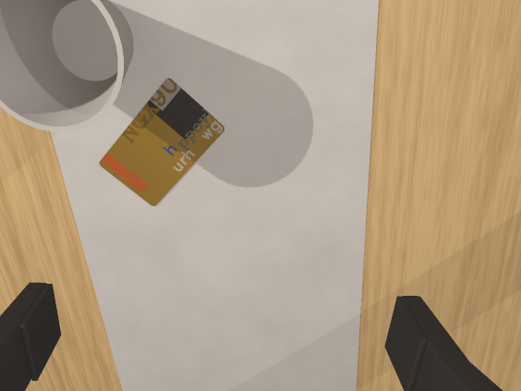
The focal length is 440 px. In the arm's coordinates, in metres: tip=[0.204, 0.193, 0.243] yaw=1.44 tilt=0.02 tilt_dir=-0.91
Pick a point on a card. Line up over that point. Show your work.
Card: at (162, 142)
Spot straight below the gripper: (234, 125)
Error right in the picture ≈ -0.054 m
Error up in the picture ≈ -0.014 m
Picture right, in the arm's axes = (cos(yaw), sin(yaw)) = (cos(1.44), sin(1.44)) = (0.130, 0.991)
Picture up, in the arm's axes = (-sin(yaw), cos(yaw)) = (-0.991, 0.130)
Move = error right · picture right + error up · picture up = -0.054 · (0.130, 0.991) + (-0.014) · (-0.991, 0.130) = (0.007, -0.055) m
Goal = tip + move = (0.204, 0.193) + (0.007, -0.055) = (0.211, 0.138) m
Distance to move = √(0.007² + (-0.055)²) = 0.055 m
Lined up already (within 0.02 m)? 0.055 ≥ 0.02, so no
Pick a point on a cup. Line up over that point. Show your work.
Cup: at (50, 58)
Spot straight below the gripper: (234, 125)
Error right in the picture ≈ -0.123 m
Error up in the picture ≈ 0.043 m
Picture right, in the arm's axes = (cos(yaw), sin(yaw)) = (cos(1.44), sin(1.44)) = (0.130, 0.991)
Picture up, in the arm's axes = (-sin(yaw), cos(yaw)) = (-0.991, 0.130)
Move = error right · picture right + error up · picture up = -0.123 · (0.130, 0.991) + 0.043 · (-0.991, 0.130) = (-0.059, -0.116) m
Goal = tip + move = (0.204, 0.193) + (-0.059, -0.116) = (0.145, 0.077) m
Distance to move = √((-0.059)² + (-0.116)²) = 0.130 m
Lined up already (within 0.02 m)? 0.130 ≥ 0.02, so no
